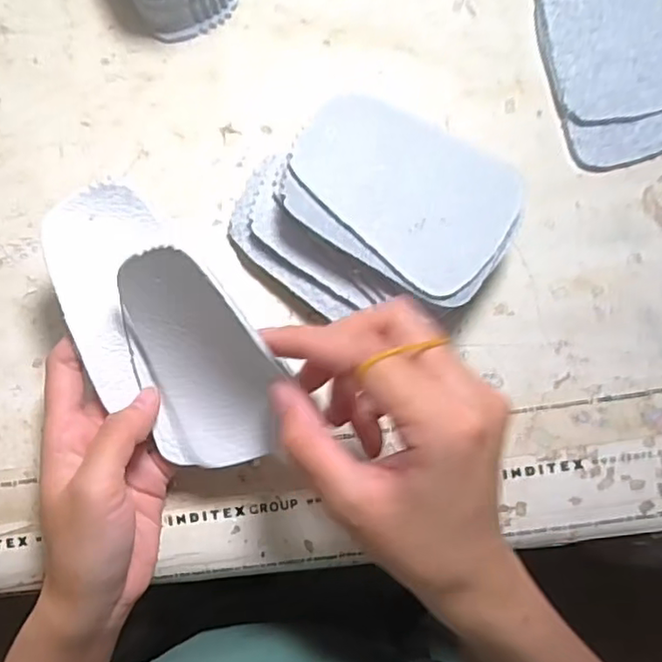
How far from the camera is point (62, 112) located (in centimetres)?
34.3

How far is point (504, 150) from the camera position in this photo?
0.375 metres

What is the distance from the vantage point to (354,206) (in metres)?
0.306

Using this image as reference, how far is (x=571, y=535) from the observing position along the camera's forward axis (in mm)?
330

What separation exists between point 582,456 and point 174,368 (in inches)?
8.16

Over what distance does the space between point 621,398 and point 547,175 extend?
119 mm

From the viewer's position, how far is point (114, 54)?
0.355 metres

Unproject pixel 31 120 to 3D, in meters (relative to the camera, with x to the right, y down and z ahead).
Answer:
(-0.161, -0.109, 0.339)

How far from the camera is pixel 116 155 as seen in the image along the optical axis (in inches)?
13.47

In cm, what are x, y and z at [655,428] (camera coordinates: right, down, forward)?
(15.5, 5.4, 34.7)

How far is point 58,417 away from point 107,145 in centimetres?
15.7

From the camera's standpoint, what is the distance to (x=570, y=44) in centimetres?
38.6

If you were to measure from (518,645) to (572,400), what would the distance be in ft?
0.442

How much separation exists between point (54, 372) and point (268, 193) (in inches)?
5.30

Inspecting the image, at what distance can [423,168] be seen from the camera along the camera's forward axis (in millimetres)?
317

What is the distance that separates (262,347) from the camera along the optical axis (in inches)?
9.60

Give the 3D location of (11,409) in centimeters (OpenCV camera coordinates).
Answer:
(-16.5, 3.9, 29.7)

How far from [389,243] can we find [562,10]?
168mm
